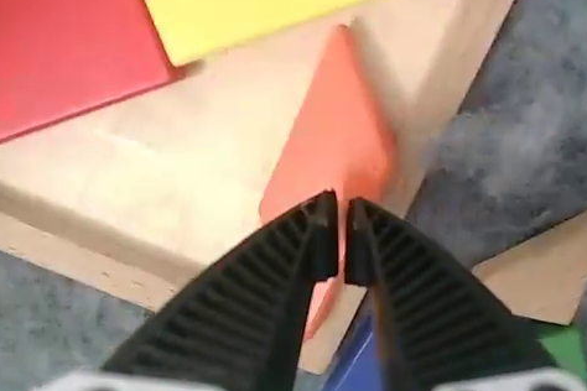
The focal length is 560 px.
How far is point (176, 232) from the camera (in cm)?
14.5
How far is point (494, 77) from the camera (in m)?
0.140
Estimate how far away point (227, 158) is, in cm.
14.1
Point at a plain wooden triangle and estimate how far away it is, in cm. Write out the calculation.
Pixel: (546, 271)
Endpoints: (542, 233), (578, 305)
Size in pixels = sqrt((578 - 542)**2 + (305 - 233)**2) = 80 px
Physical size ~ 2.1 cm
Distance = focal length * physical size / size in pixels = 560 * 2.1 / 80 = 14.7 cm
